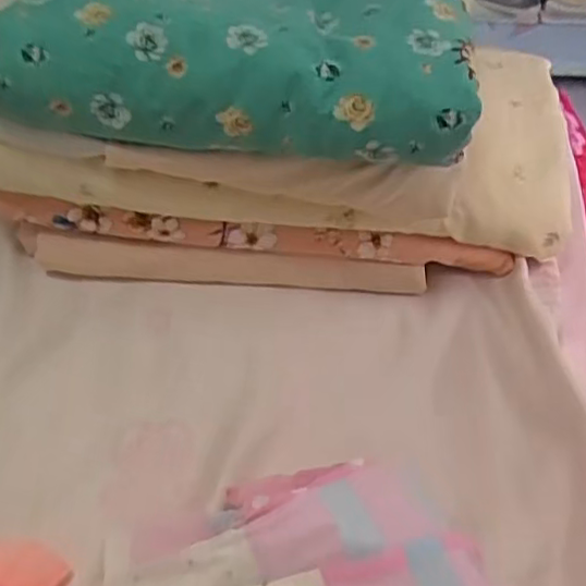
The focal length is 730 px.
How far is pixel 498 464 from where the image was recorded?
0.60 metres

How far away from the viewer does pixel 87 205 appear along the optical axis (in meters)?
0.65

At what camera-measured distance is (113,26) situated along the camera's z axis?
0.53 meters

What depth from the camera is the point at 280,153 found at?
563mm

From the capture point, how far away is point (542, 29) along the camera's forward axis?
1782 mm

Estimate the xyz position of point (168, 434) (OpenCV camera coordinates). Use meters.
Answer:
(-0.104, 0.118, 0.613)

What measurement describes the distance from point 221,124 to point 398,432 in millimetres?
294

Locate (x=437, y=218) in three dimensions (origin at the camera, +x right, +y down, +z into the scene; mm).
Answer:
(131, -68, 653)

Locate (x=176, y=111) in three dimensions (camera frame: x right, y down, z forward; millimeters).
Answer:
(-86, -134, 538)

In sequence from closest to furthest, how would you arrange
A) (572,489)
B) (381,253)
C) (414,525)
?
(414,525) → (572,489) → (381,253)

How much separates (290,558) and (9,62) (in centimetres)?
40.9

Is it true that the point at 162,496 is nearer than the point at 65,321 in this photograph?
Yes

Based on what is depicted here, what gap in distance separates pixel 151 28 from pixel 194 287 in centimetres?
25.6

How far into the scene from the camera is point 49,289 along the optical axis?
2.270ft

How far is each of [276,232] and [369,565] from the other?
1.010ft

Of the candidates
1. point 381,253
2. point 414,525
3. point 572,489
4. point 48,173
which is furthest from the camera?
point 381,253

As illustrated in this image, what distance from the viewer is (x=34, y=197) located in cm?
65.0

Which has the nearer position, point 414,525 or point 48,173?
point 414,525

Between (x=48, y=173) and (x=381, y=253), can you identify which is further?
(x=381, y=253)

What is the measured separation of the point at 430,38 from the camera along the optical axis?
532 mm

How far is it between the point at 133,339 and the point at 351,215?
227 mm

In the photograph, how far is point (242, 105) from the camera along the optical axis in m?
0.53

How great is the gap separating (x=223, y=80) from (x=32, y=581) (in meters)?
0.39
